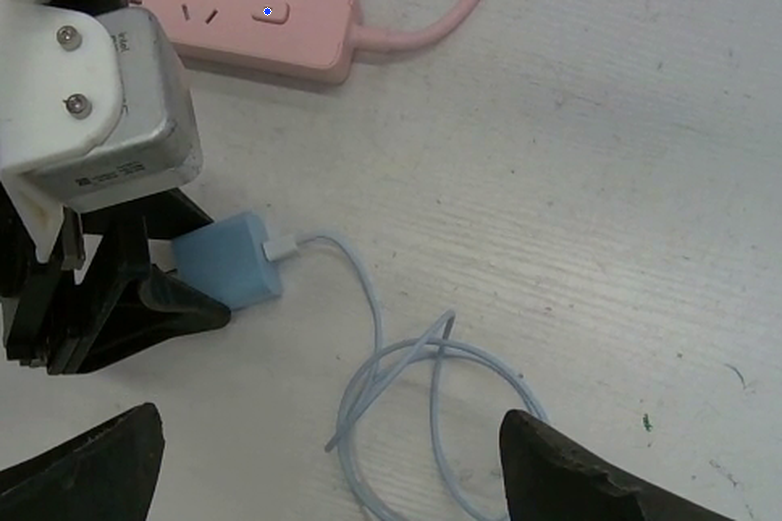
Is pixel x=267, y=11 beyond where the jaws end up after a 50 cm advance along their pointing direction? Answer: nope
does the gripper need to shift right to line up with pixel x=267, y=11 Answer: nope
